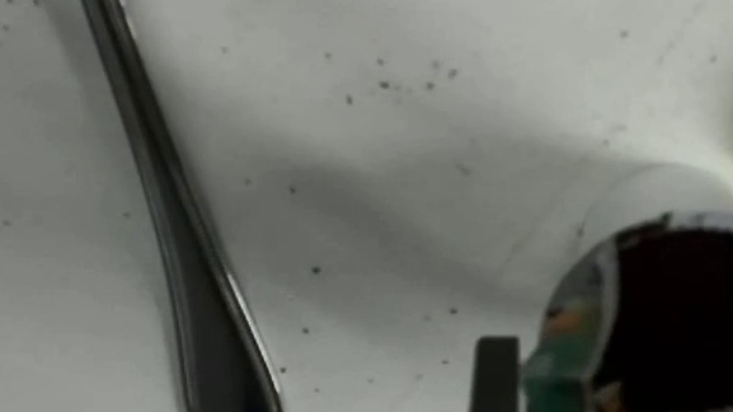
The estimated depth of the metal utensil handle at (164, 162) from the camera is 7.6 inches.
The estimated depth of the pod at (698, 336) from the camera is 6.0 inches.
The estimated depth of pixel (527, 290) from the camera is 7.5 inches.
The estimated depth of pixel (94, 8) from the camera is 7.3 inches.
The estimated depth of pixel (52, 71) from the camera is 7.7 inches.
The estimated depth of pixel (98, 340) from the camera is 8.5 inches.
